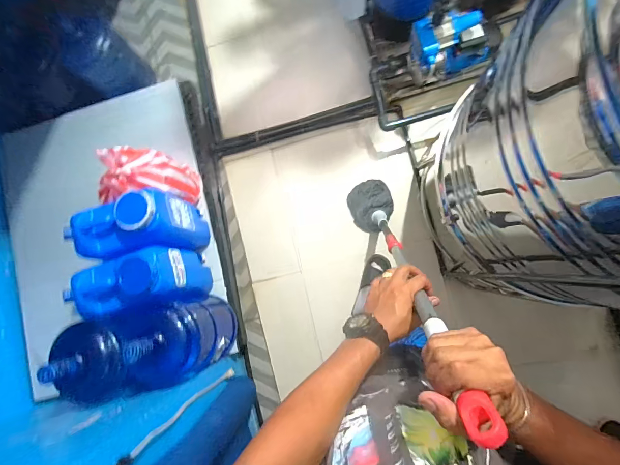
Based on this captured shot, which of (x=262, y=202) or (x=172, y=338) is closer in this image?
(x=172, y=338)

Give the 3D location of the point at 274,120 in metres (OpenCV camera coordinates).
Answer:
(-0.182, -0.579, 1.758)

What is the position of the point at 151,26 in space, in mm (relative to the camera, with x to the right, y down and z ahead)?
(-820, -1064, 1767)

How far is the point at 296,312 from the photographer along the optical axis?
158.6 centimetres

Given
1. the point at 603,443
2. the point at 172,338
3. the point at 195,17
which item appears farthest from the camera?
the point at 195,17

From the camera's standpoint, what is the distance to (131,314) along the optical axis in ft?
3.606

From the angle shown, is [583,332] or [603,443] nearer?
[603,443]

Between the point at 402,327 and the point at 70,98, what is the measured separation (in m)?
1.759

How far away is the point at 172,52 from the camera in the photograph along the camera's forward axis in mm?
1778

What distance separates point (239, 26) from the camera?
1768mm

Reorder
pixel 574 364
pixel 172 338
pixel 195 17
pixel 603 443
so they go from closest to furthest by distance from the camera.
1. pixel 603 443
2. pixel 172 338
3. pixel 574 364
4. pixel 195 17

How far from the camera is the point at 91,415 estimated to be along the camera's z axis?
3.301 ft

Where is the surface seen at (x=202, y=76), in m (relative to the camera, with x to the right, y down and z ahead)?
(-0.539, -0.782, 1.713)

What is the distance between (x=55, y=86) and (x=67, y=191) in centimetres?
49.5

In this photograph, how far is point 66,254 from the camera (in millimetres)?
1733

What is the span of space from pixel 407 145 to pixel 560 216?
3.638 ft

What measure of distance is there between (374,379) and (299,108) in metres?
1.520

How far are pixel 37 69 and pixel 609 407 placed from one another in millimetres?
2787

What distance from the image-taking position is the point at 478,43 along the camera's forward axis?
1349mm

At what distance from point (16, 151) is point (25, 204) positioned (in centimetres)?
24.8

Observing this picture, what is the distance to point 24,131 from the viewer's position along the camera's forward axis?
4.887ft

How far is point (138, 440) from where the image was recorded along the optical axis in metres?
0.765

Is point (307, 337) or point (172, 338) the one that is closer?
point (172, 338)
